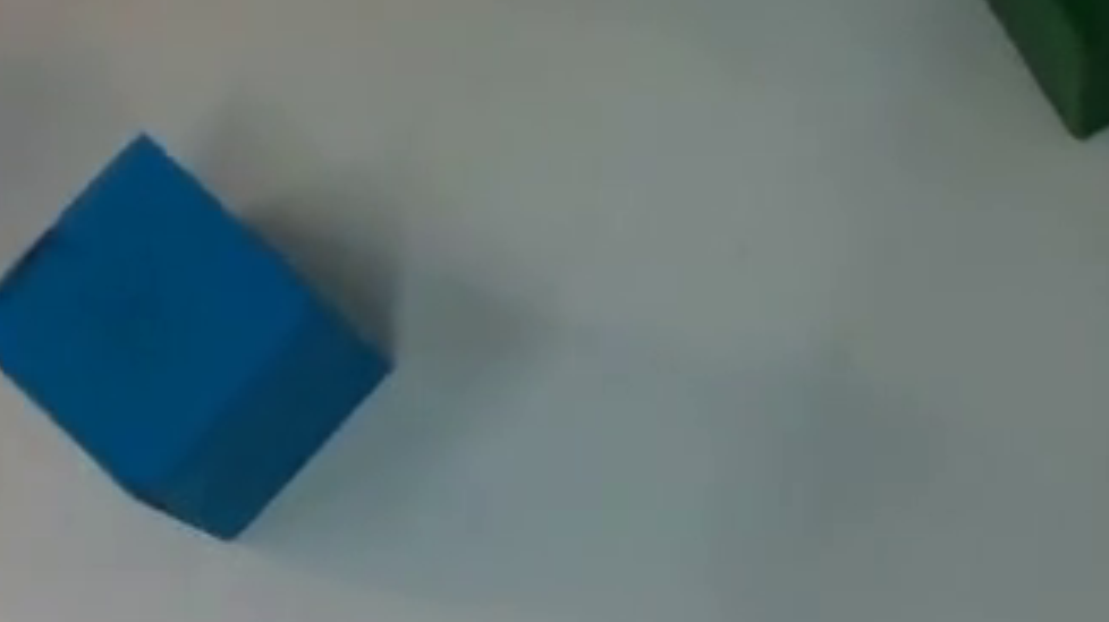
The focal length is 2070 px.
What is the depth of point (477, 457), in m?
0.41
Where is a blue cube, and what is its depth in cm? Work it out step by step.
Location: (154, 327)
Edges: (48, 228), (301, 466)
Apparent span = √((301 - 48)² + (466 - 228)²) = 347 px
Actual span ≈ 6.5 cm
Depth = focal length · actual span / apparent span = 2070 · 6.5 / 347 = 38.8 cm
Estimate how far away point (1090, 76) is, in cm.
37.9
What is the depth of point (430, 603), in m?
0.41
